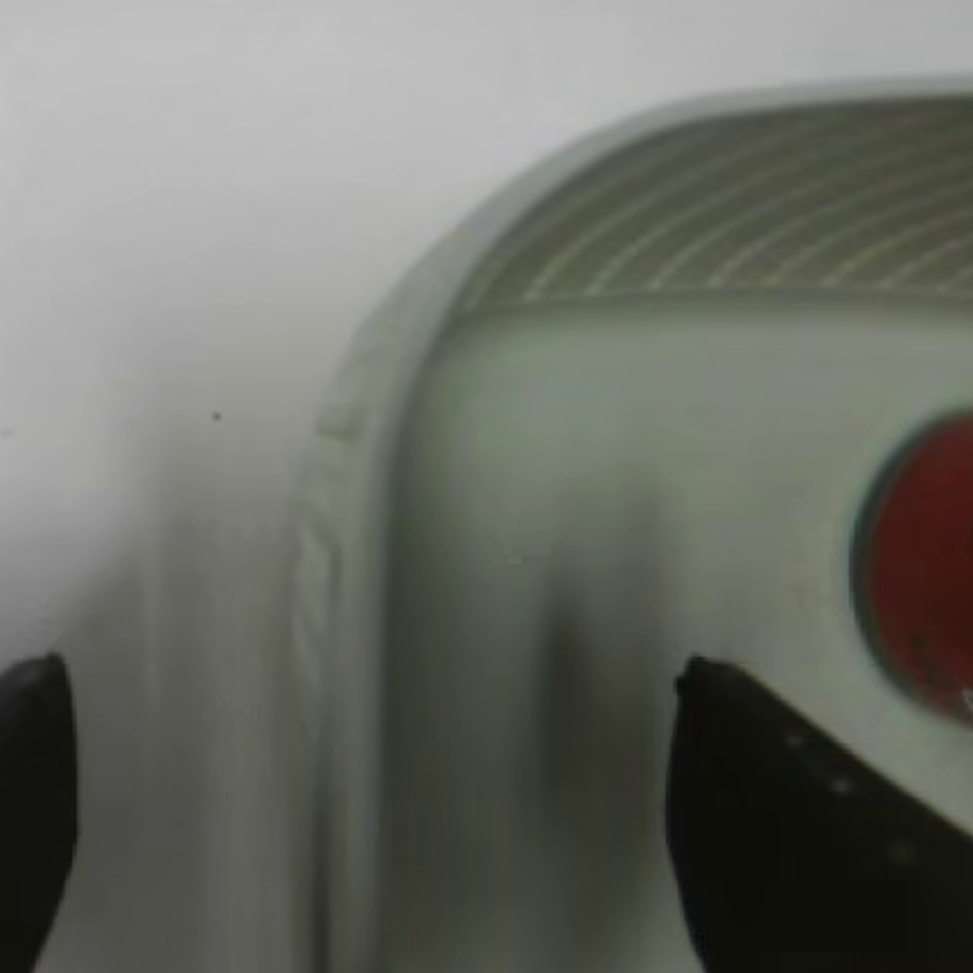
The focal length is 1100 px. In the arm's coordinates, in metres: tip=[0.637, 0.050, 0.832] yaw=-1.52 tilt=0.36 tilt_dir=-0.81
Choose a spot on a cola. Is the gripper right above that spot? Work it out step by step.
Cola: pixel (971, 574)
Where the gripper would land: (268, 608)
Offset right in the image ≈ 0.103 m
Offset up in the image ≈ 0.008 m
Image right, in the arm's axes = (cos(yaw), sin(yaw)) = (cos(-1.52), sin(-1.52)) = (0.051, -0.999)
Image up, in the arm's axes = (-sin(yaw), cos(yaw)) = (0.999, 0.051)
Move = offset right × image right + offset up × image up = 0.103 × (0.051, -0.999) + 0.008 × (0.999, 0.051) = (0.013, -0.102) m
Goal = tip + move = (0.637, 0.050) + (0.013, -0.102) = (0.650, -0.052) m
Distance to move = √(0.013² + (-0.102)²) = 0.103 m
Lined up (within 0.02 m)? 0.103 ≥ 0.02, so no
